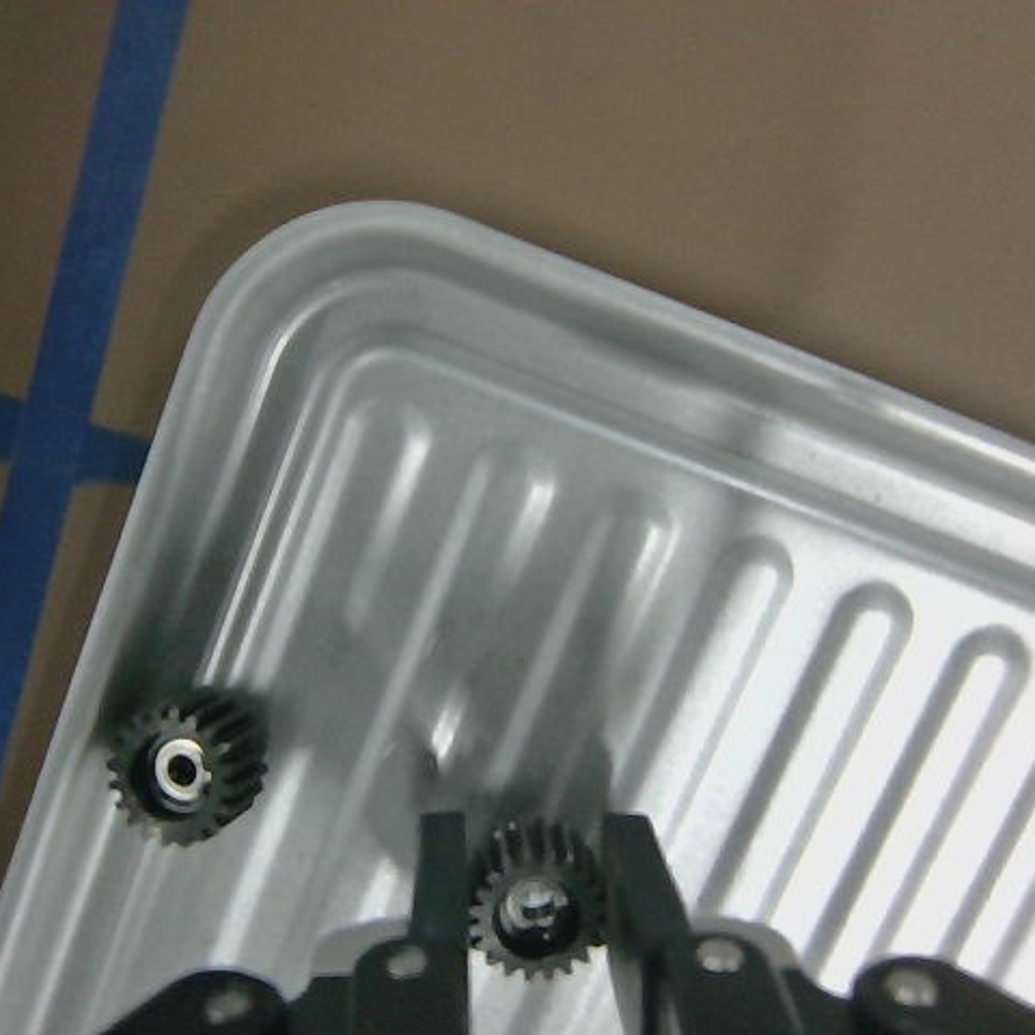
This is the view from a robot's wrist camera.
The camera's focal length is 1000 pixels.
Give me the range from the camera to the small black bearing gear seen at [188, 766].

15.2 centimetres

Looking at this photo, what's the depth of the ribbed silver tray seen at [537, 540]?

15.5 centimetres

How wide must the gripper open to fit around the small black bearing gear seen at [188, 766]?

2.2 centimetres

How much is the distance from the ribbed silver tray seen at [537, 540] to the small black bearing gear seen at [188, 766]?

6.3 centimetres

